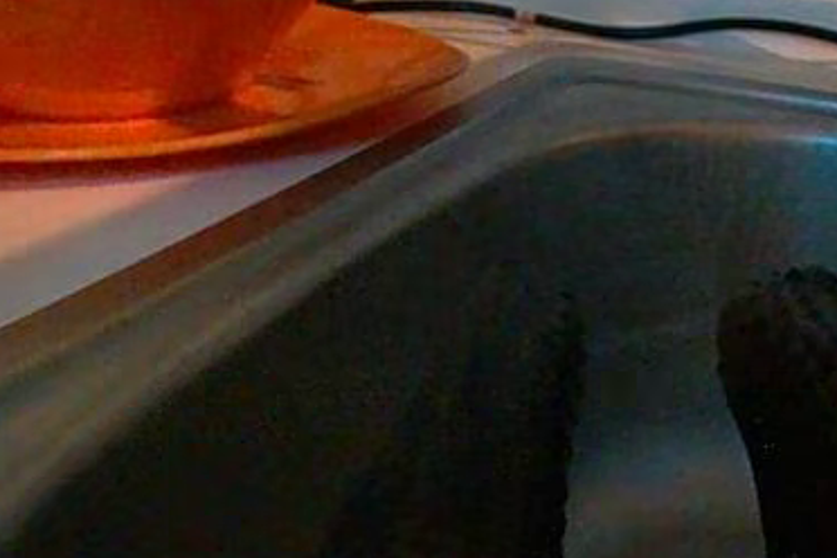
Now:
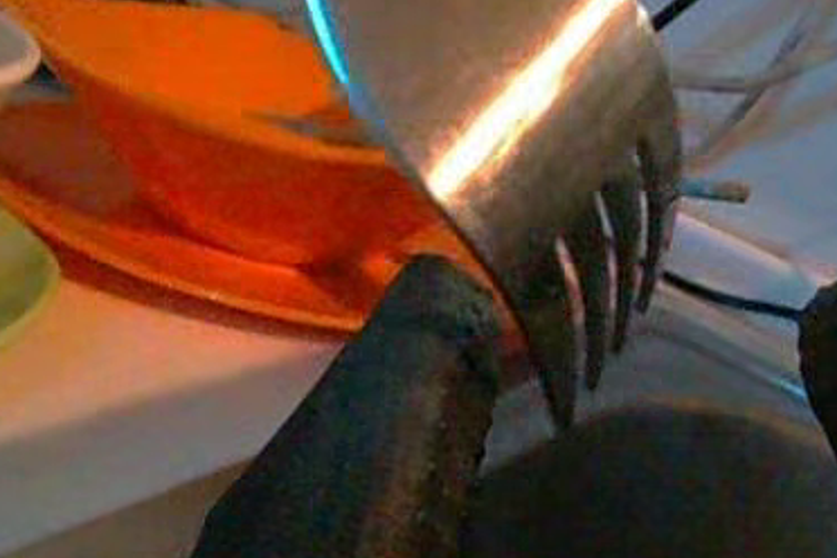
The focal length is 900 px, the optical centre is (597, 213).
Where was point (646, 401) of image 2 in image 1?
[567, 141]
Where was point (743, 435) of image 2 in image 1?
[683, 147]
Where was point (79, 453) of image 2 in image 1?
out of view
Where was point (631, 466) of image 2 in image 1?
[571, 209]
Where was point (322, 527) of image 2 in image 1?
on the gripper
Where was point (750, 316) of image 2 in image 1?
[677, 39]
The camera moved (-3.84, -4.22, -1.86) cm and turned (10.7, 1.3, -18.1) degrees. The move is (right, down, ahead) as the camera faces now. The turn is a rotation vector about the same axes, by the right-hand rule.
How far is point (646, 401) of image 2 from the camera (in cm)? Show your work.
Same point in image 1: (567, 141)
Lens distortion: small
With the camera's turn undone = (567, 141) rotated by (-10.7, -1.3, 18.1) degrees = (544, 298)
Disparity in y = 298 − 401 = -103 px
Pixels from centre = 298 − 213 = 85 px
Depth = (focal length × move down − pixels from centre × move ahead) ÷ disparity = (900 × (-4.22) − 85 × (-1.86)) ÷ (-103) = (-3798 − (-158.1)) ÷ (-103) = -3639.9 ÷ (-103) = 35.3 cm
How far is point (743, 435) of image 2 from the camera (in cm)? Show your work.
Same point in image 1: (683, 147)
Lens distortion: small
With the camera's turn undone = (683, 147) rotated by (-10.7, -1.3, 18.1) degrees = (653, 340)
Disparity in y = 340 − 435 = -95 px
Pixels from centre = 340 − 213 = 127 px
Depth = (focal length × move down − pixels from centre × move ahead) ÷ disparity = (900 × (-4.22) − 127 × (-1.86)) ÷ (-95) = (-3798 − (-236.22)) ÷ (-95) = -3561.78 ÷ (-95) = 37.5 cm
